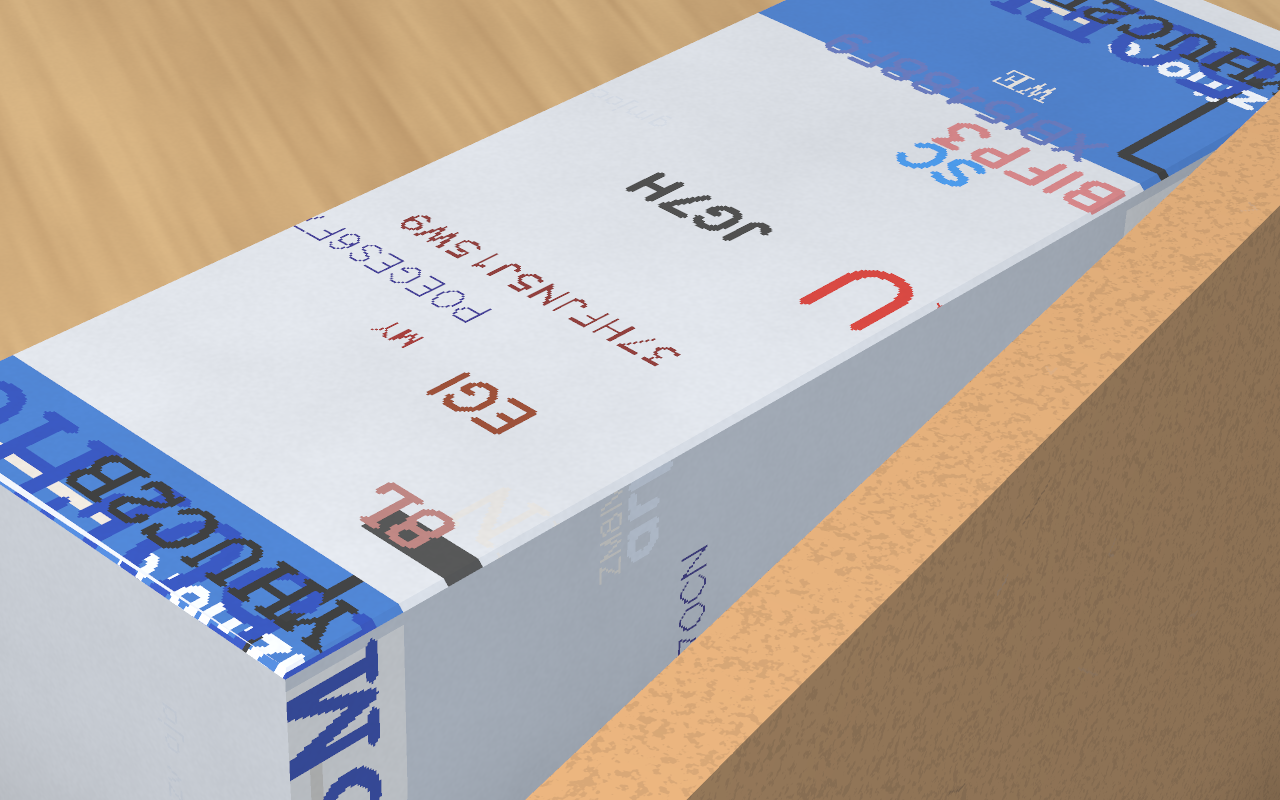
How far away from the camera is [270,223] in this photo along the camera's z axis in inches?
22.43

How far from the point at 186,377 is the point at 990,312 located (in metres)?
0.11

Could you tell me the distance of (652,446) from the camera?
1.295 feet

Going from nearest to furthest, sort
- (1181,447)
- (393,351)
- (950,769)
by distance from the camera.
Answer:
(950,769)
(1181,447)
(393,351)

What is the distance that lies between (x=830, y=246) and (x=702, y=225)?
0.02 metres

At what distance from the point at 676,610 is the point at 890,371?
0.143 feet

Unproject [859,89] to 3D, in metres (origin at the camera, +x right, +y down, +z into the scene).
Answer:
(0.032, -0.045, 0.473)

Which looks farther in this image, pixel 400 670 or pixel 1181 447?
pixel 400 670

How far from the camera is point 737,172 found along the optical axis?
0.45m

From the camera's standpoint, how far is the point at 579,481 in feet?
1.27

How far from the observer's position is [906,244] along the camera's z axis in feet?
1.43

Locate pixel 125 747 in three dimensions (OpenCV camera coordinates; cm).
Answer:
(-6.2, 4.2, 39.0)

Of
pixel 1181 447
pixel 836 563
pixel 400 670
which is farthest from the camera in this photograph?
pixel 400 670

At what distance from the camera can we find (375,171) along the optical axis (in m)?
0.59

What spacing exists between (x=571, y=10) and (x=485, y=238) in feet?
0.70

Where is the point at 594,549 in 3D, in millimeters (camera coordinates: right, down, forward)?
(-5, 18, 390)

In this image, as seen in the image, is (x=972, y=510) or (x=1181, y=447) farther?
(x=1181, y=447)

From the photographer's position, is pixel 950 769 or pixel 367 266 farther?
pixel 367 266

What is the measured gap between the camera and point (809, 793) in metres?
0.28

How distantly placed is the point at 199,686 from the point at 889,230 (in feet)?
0.40

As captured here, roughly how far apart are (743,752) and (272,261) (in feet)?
0.59

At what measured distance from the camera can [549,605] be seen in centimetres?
38.8

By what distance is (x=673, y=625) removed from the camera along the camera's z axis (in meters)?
0.41
